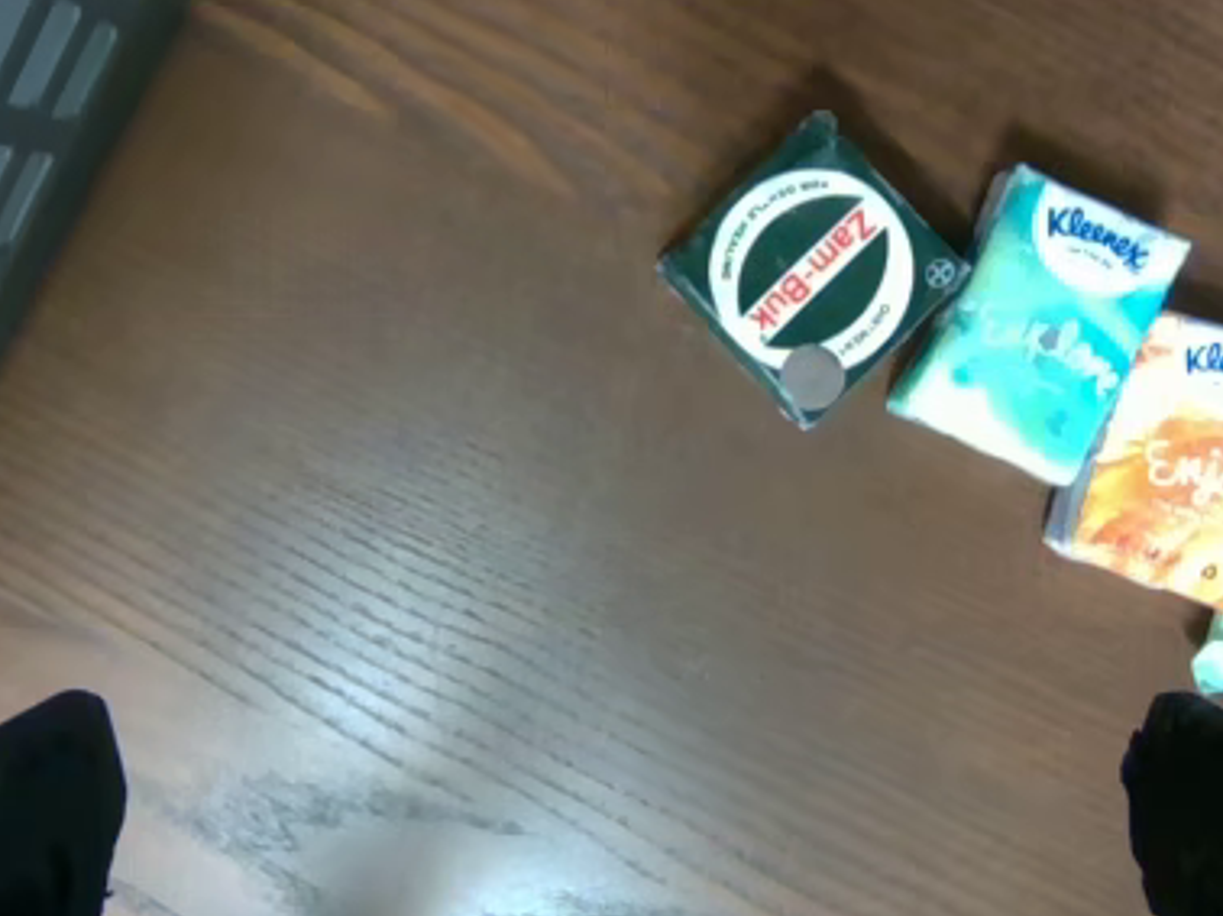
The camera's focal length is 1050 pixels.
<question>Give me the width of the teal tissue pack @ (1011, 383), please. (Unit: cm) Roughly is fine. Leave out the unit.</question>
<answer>5</answer>
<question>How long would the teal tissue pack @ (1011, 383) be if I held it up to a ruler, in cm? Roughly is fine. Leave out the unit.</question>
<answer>7</answer>
